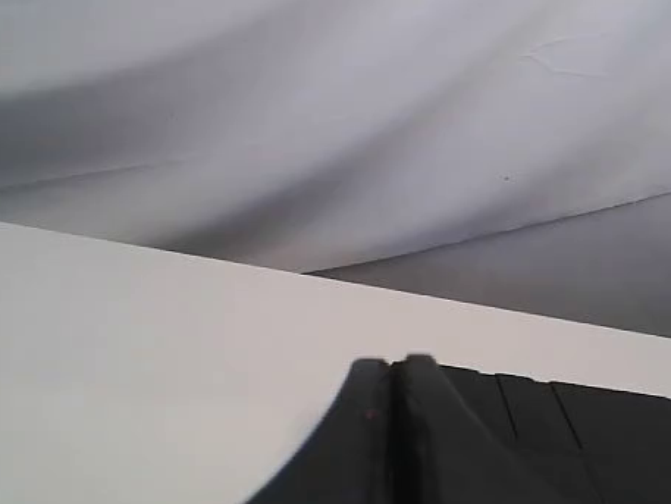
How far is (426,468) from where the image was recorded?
0.274ft

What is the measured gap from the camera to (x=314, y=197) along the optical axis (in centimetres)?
100.5

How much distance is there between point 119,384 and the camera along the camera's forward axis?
0.53m

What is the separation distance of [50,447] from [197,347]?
0.15m

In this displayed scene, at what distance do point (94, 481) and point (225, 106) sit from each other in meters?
0.63

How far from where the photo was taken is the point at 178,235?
1.04m

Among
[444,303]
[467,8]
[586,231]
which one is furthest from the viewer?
[586,231]

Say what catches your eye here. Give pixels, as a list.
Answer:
- case (640, 470)

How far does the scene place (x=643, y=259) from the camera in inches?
39.58

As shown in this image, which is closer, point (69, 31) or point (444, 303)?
point (444, 303)

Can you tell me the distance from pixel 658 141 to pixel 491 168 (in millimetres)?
225

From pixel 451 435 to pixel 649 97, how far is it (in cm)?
95.4

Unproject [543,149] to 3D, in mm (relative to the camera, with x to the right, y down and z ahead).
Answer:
(280, -138, 956)

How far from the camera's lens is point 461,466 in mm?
81

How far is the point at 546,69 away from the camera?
923mm

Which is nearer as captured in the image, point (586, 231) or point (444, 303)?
point (444, 303)

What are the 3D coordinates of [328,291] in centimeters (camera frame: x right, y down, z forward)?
(-0.7, 3.9, 71.1)

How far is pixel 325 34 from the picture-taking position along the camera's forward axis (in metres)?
0.93
